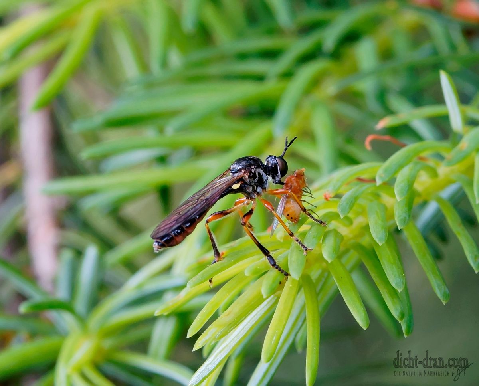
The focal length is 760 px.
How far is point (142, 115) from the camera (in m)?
0.065
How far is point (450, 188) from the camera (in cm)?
5.1
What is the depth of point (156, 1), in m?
0.071
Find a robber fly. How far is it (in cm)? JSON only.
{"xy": [227, 184], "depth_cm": 5.9}
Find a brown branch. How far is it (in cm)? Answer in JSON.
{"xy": [38, 177], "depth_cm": 7.7}
